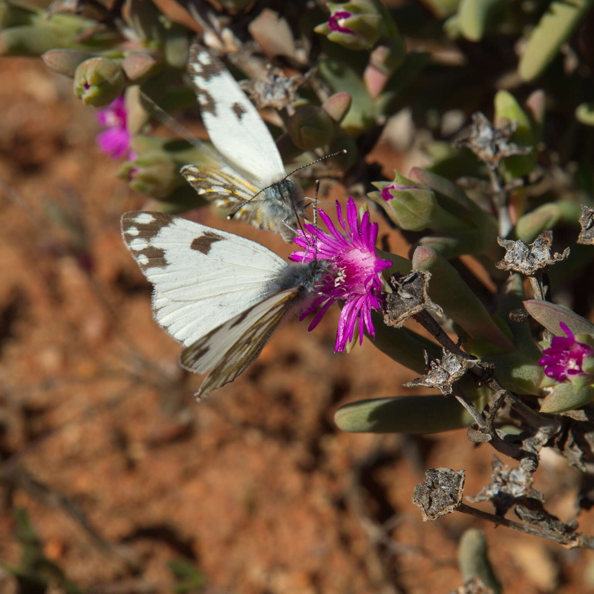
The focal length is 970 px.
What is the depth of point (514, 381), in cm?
10.3
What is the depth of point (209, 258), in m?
0.116
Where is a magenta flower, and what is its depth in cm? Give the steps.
Pixel: (344, 270)
Edges: (338, 202), (344, 348)
Size in the image = √((344 - 338)² + (348 - 202)²) = 146 px
Real size ≈ 1.6 cm
Distance = focal length · real size / size in the image = 970 · 1.6 / 146 = 10.6 cm
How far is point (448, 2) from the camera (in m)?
0.142
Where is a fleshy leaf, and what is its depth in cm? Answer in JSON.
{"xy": [565, 317], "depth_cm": 9.7}
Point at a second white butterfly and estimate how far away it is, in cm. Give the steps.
Pixel: (241, 153)
Edges: (193, 45), (285, 240)
Size in the image = √((285 - 193)² + (240 - 45)²) = 216 px
Real size ≈ 2.7 cm
Distance = focal length · real size / size in the image = 970 · 2.7 / 216 = 12.1 cm
